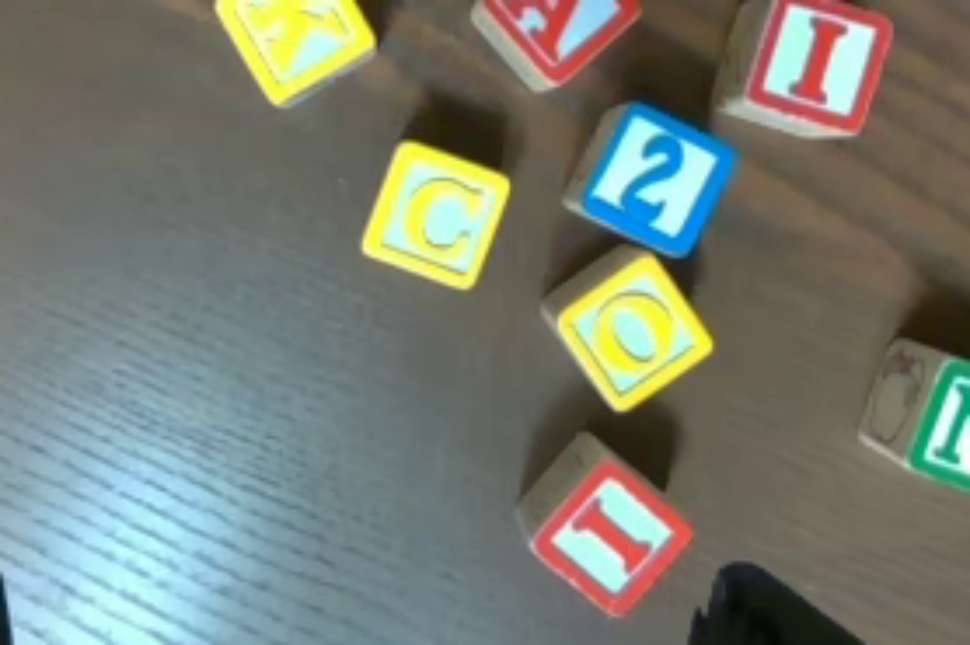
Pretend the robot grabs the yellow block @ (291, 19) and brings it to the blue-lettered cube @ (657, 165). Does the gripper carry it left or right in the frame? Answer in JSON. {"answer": "right"}
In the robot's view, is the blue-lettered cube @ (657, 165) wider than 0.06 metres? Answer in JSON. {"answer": false}
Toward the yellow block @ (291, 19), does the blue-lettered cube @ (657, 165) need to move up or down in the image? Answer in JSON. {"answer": "up"}
